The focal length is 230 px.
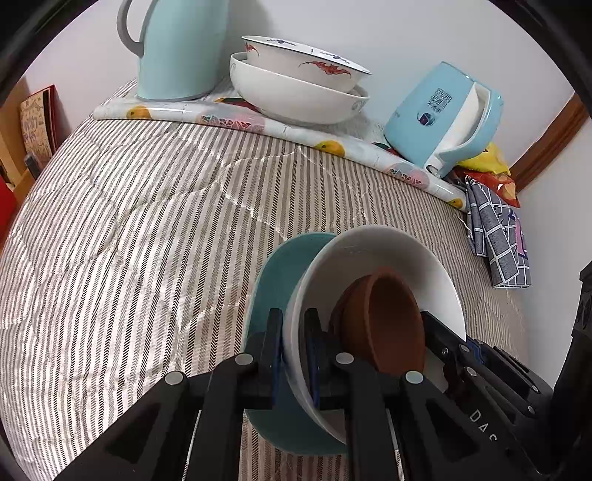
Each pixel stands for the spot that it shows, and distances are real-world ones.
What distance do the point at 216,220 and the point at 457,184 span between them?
42.6 centimetres

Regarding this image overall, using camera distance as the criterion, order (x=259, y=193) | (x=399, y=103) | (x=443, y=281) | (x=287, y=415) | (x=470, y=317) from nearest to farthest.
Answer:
(x=287, y=415)
(x=443, y=281)
(x=259, y=193)
(x=470, y=317)
(x=399, y=103)

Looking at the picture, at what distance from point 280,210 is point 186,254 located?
0.09 metres

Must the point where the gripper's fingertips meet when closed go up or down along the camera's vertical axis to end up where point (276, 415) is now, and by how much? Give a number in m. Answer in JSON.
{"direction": "down", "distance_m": 0.046}

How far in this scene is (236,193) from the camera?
0.641ft

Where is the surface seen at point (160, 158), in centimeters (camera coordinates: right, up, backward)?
(-13.4, 10.1, -18.6)

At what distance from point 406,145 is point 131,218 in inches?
15.16

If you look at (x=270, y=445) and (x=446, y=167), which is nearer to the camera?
(x=270, y=445)

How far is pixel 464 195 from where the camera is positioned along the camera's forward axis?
306 mm

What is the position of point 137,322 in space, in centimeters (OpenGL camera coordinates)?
(-10.7, -4.4, -12.6)

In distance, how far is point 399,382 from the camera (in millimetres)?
67

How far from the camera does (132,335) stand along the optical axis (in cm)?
12.1

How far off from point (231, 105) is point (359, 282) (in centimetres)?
27.3

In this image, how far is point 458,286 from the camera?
24.2 cm

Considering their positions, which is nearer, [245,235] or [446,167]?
[245,235]

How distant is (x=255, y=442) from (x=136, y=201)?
212 mm

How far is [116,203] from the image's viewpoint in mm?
154

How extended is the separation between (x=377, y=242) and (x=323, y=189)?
0.12 meters

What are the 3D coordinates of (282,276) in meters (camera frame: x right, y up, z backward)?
(-0.006, -0.012, -0.136)

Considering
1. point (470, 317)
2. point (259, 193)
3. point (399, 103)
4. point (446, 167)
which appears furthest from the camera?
point (399, 103)

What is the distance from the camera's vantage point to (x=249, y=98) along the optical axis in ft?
0.70

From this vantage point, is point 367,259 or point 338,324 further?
point 367,259

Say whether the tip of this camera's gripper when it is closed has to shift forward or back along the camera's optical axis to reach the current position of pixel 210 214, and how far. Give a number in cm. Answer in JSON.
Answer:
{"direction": "forward", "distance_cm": 4.8}

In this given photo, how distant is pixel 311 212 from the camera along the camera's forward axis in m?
0.21

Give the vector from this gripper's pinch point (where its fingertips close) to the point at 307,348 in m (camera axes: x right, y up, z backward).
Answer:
(0.006, -0.002, 0.044)

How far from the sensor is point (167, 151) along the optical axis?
0.631ft

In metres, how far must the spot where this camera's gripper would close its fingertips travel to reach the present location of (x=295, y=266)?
0.03
